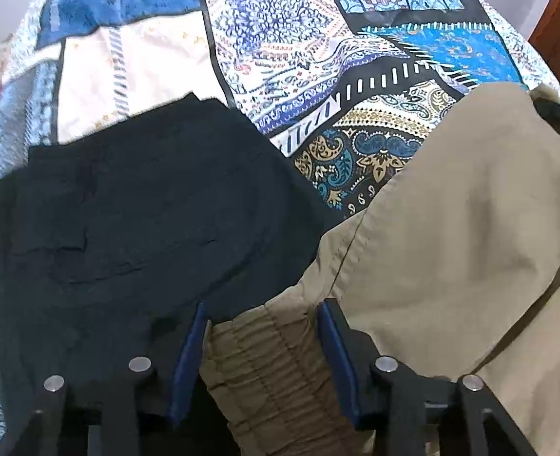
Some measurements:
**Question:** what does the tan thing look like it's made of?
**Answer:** woven fabric, maybe cotton

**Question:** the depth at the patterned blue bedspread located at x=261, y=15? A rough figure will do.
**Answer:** 27 cm

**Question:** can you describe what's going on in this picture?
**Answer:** a black piece of clothing and a khaki one are lying on a patchwork-style cover with lots of blue, white and dark patterns. the dark gripper fingers are at the bottom, right by a bunched-up part of the khaki fabric. another dark gripper-like part just shows at the right edge.

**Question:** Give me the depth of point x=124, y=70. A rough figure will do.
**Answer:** 23 cm

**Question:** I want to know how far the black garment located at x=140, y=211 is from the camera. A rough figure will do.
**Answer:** 18 cm

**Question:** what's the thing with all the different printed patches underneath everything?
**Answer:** a patchwork bedspread or quilt

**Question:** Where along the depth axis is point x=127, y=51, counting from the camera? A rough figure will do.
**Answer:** 23 cm

